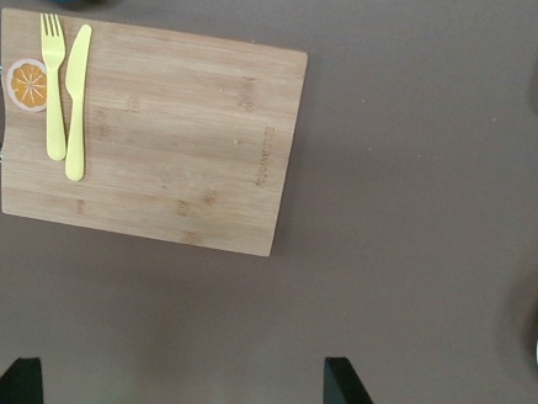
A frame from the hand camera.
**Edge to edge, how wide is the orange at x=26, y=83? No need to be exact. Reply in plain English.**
5 centimeters

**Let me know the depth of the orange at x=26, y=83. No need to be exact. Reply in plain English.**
The orange at x=26, y=83 sits about 52 centimeters away.

